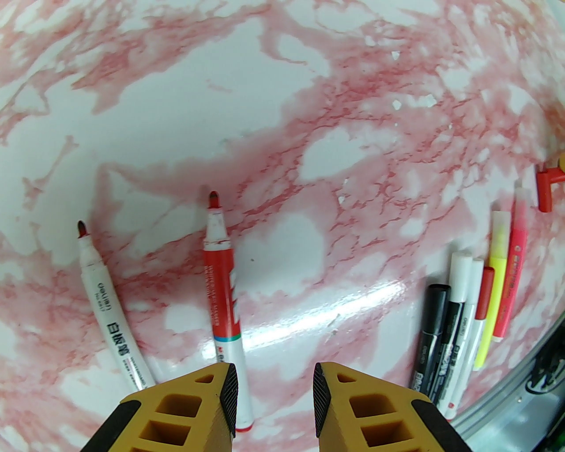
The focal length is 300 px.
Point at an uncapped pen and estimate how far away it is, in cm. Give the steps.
Position in the image: (224, 283)
Opposite edges: (210, 313), (237, 310)
Size in the image = √((237 − 210)² + (313 − 310)²) = 27 px
Actual size ≈ 1.3 cm
Depth = focal length × actual size ÷ size in the image = 300 × 1.3 ÷ 27 = 14.4 cm
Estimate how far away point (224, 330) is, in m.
0.137
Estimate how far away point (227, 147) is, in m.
0.144
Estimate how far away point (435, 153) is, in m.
0.166
